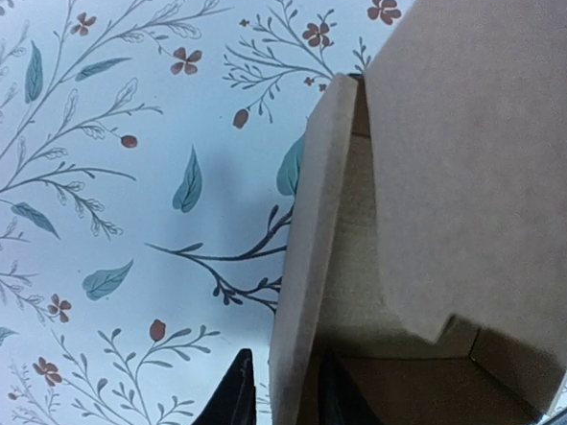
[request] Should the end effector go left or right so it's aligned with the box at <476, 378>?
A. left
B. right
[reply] B.
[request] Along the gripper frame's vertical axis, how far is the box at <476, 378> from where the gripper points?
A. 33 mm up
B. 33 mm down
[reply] B.
